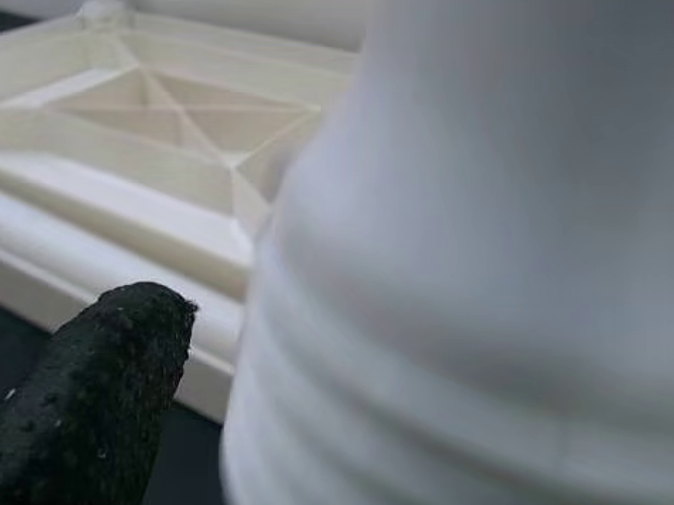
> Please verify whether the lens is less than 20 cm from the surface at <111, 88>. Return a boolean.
false
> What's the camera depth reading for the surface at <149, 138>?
around 39.2 cm
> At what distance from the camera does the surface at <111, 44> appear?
around 53.5 cm
